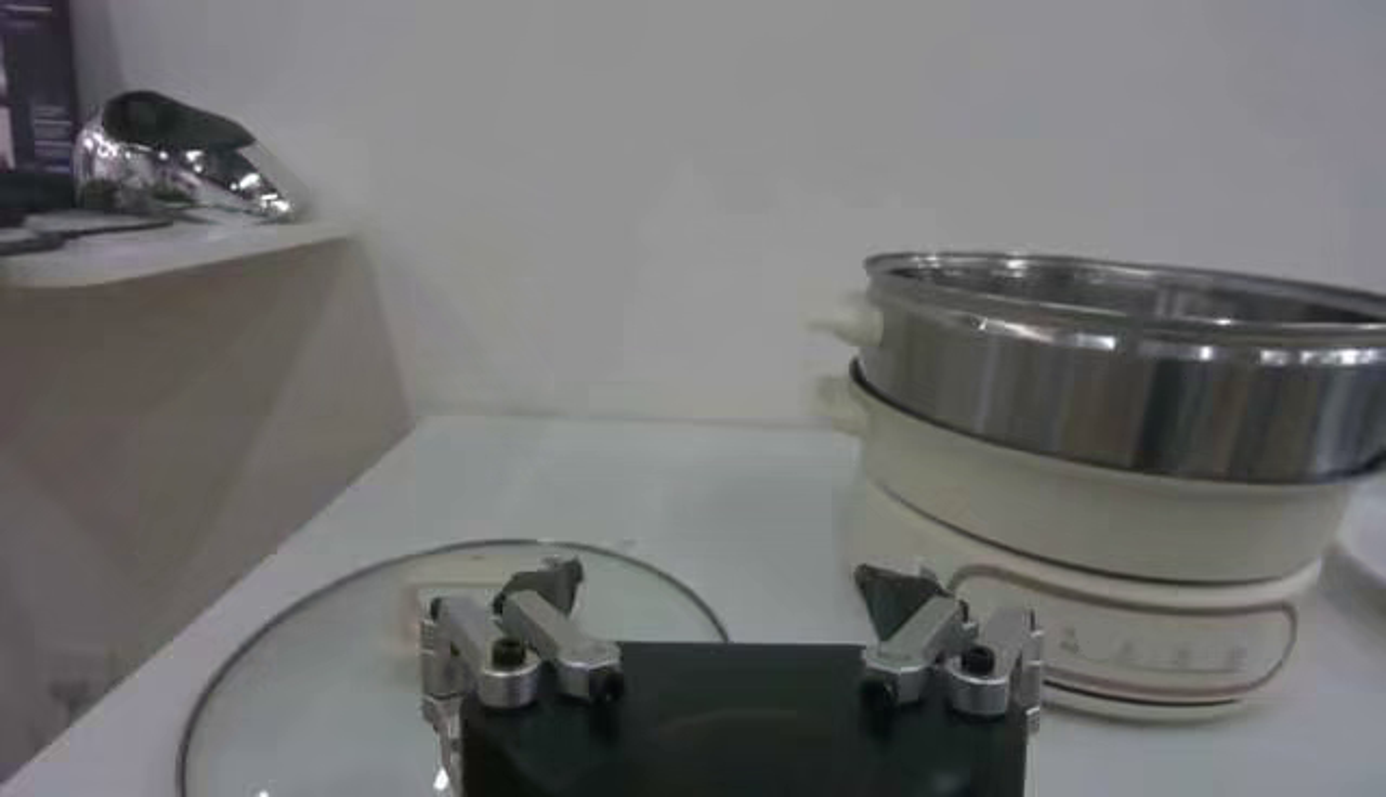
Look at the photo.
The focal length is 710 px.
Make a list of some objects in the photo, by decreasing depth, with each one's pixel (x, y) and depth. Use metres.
1. shiny silver appliance: [144, 152]; 0.653 m
2. white electric cooker: [1164, 464]; 0.319 m
3. stainless steel steamer pot: [1144, 369]; 0.316 m

